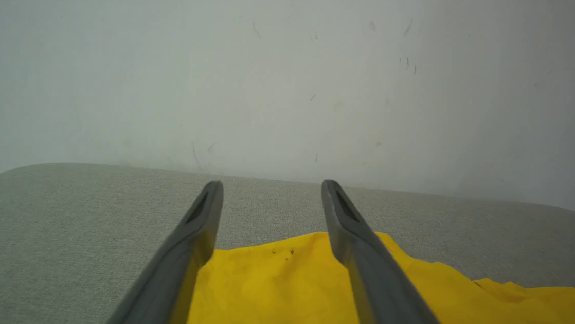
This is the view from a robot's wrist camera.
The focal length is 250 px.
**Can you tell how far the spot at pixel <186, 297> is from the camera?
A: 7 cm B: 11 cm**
A: 7 cm

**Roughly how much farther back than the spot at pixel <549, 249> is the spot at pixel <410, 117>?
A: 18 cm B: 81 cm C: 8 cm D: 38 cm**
A: 18 cm

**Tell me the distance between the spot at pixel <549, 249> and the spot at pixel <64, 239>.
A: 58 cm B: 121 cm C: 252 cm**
A: 58 cm

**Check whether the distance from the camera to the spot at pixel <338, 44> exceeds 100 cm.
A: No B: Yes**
A: No

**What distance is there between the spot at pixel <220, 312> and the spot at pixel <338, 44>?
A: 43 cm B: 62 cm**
A: 43 cm

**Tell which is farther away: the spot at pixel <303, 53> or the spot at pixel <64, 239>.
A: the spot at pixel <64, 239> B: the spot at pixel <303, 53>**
B: the spot at pixel <303, 53>

